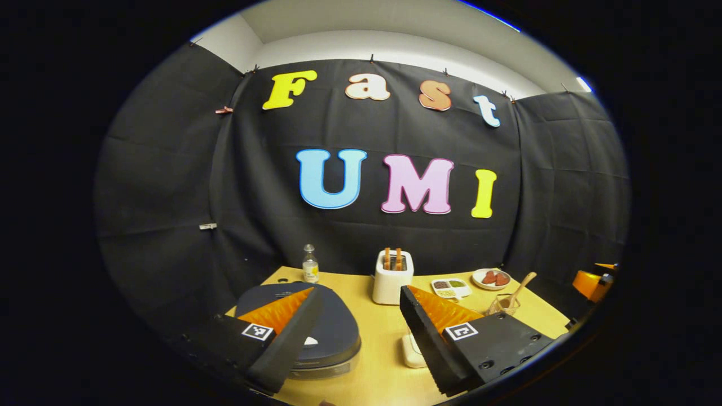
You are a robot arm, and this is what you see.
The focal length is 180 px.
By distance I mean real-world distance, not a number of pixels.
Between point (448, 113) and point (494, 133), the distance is 33 cm.
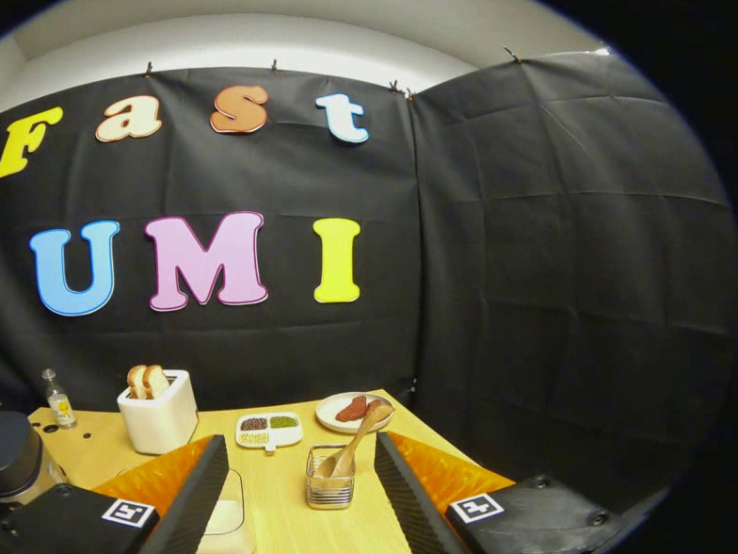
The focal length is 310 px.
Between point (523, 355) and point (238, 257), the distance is 98 cm.
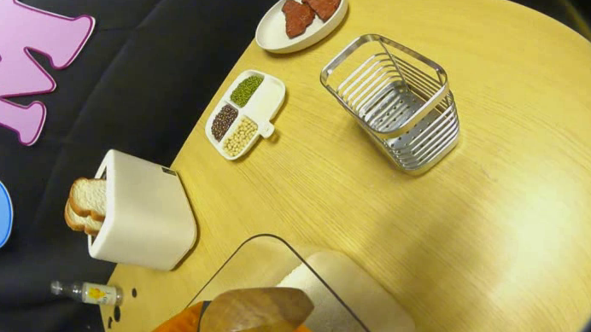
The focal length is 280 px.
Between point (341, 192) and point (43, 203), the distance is 69 cm.
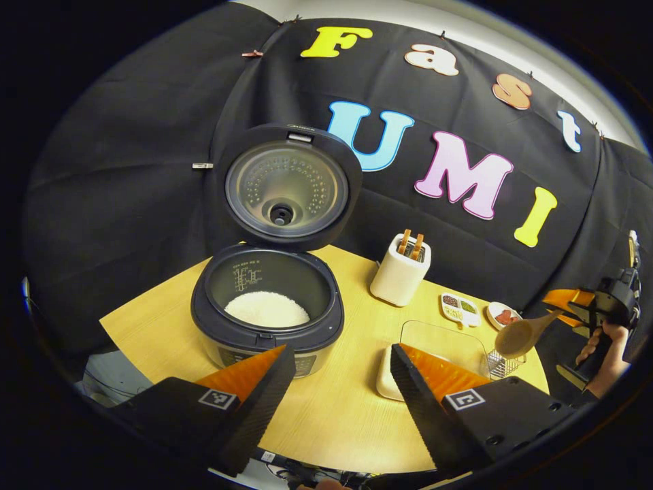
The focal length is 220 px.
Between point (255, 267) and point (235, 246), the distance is 6 cm.
